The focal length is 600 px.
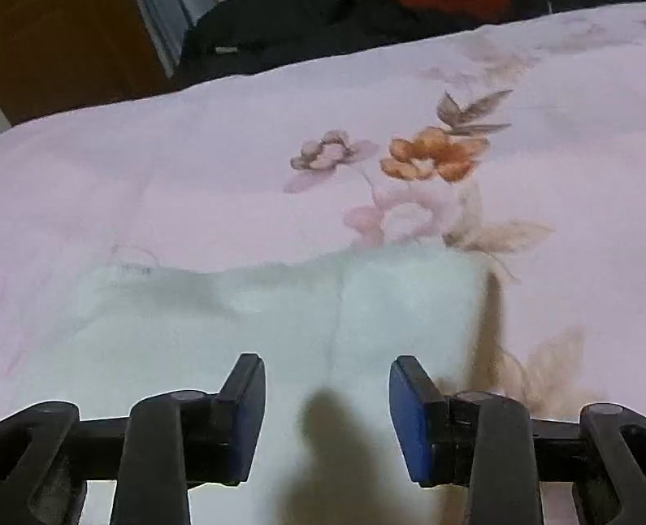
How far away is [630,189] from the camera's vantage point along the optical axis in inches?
10.17

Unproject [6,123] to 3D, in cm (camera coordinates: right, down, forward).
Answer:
(-135.7, -57.6, 229.5)

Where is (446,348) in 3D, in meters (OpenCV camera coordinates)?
(0.045, 0.031, 0.217)

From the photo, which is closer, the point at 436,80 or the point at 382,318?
the point at 382,318

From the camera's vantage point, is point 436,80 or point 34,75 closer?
point 436,80

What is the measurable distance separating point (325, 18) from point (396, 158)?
30.47 inches

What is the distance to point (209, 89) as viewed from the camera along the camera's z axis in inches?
19.61

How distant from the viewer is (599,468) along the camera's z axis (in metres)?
0.07

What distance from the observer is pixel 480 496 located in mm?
70

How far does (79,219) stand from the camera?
40.7 cm

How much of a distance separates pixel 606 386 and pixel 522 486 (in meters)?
0.15

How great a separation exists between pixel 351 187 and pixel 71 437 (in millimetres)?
255

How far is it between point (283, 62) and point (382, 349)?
2.678ft

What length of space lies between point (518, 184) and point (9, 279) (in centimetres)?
33.2

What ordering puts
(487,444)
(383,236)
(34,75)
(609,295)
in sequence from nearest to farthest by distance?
(487,444) < (609,295) < (383,236) < (34,75)

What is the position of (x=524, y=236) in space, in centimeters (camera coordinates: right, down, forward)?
(9.0, -1.1, 26.2)

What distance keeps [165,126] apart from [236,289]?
0.25 m

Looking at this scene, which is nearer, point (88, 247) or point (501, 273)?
point (501, 273)

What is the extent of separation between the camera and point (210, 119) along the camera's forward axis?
1.486 ft

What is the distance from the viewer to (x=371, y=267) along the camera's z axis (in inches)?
10.06

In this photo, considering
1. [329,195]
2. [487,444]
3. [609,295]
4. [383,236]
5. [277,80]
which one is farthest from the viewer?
[277,80]

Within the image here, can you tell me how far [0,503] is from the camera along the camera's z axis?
0.06 meters

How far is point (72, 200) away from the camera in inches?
16.99
